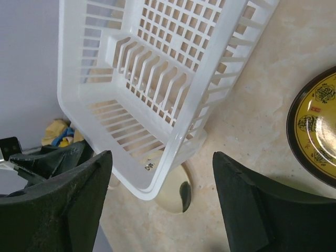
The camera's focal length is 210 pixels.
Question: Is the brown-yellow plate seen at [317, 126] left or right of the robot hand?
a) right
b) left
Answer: a)

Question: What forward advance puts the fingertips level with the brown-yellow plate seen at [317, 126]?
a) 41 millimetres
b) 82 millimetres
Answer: b)

